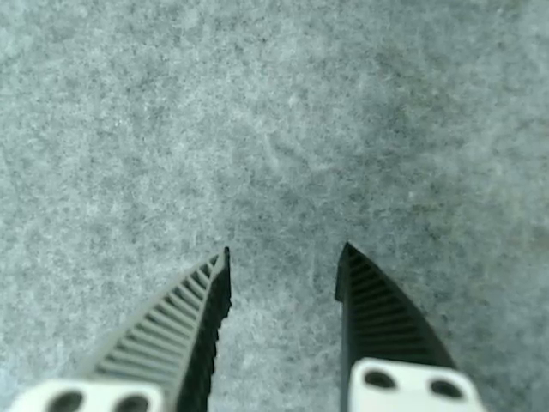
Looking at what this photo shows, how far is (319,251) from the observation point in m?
0.126

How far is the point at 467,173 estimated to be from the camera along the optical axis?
12.2 cm

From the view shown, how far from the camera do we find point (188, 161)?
0.128 meters

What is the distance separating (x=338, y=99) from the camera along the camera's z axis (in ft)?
0.406

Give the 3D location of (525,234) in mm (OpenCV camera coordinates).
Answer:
(79, 9, 122)

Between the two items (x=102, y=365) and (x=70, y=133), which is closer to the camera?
(x=102, y=365)

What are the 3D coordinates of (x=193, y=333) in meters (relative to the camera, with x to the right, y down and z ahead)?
(-0.018, 0.029, 0.088)

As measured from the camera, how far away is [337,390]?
127mm

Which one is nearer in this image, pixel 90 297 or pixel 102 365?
pixel 102 365

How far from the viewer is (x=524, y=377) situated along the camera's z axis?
124 mm

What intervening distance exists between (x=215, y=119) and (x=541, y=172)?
4.08 inches

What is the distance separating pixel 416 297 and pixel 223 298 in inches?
2.46

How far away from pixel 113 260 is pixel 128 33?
7.5 centimetres

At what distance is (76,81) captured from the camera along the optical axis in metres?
0.129

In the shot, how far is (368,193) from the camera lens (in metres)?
0.124

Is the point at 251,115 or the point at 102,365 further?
the point at 251,115

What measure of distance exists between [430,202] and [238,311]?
71 millimetres

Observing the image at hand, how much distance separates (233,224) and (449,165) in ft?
0.233

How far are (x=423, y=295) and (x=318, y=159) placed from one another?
2.18 inches

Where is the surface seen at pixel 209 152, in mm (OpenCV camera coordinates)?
(-20, -18, 127)

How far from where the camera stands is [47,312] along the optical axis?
0.438 ft
